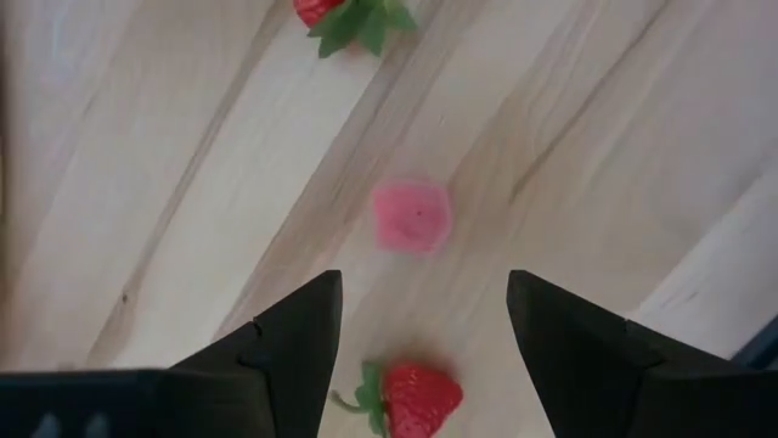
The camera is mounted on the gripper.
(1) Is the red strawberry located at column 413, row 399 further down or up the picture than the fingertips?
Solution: down
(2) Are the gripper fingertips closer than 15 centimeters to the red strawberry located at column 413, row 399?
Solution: yep
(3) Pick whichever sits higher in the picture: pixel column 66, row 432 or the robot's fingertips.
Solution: the robot's fingertips
